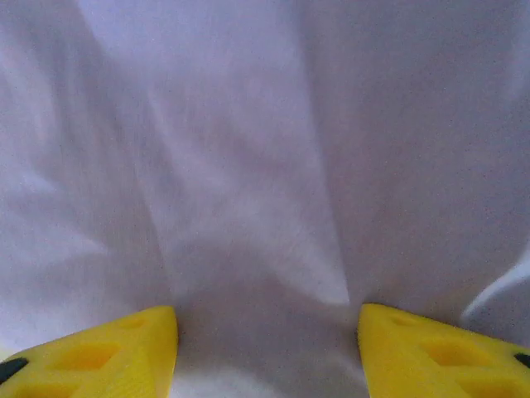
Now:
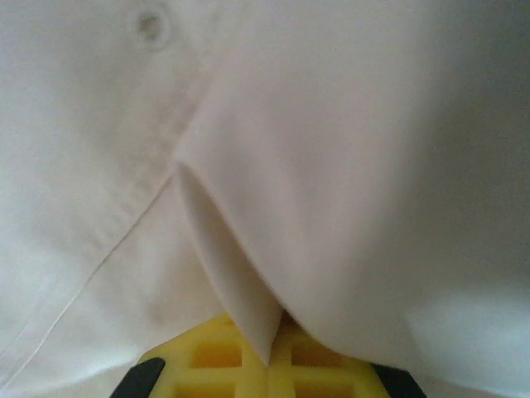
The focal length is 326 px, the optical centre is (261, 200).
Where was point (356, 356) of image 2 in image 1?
on the gripper
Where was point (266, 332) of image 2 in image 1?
on the gripper
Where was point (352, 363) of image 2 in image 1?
on the gripper
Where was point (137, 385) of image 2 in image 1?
on the gripper
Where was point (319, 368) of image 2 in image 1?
on the gripper
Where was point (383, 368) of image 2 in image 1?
on the gripper
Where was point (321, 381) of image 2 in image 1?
on the gripper
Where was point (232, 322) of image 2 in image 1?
on the gripper
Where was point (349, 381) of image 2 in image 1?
on the gripper
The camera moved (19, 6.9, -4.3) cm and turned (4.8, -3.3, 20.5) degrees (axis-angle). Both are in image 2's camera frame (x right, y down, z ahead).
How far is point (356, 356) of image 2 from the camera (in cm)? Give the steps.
In image 1: it moves with the camera, so can't triangulate
Depth by eye ≈ 6.3 cm
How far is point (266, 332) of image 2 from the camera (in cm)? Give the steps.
In image 1: it moves with the camera, so can't triangulate
Depth by eye ≈ 7.2 cm
